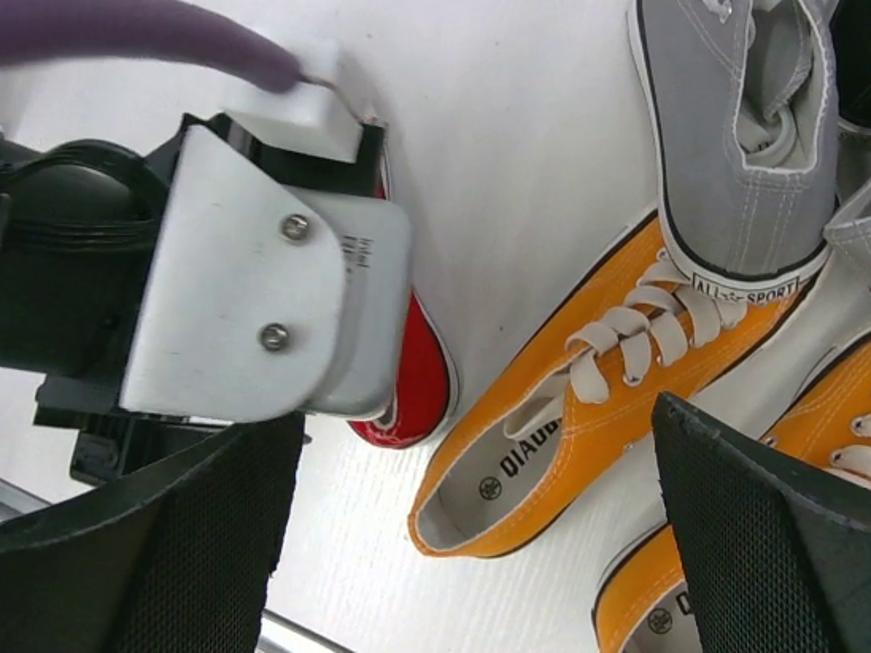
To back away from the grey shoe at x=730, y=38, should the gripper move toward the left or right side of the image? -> left
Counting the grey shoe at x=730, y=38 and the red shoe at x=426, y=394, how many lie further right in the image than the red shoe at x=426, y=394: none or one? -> one
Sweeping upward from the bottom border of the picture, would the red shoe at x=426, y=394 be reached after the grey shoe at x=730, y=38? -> no
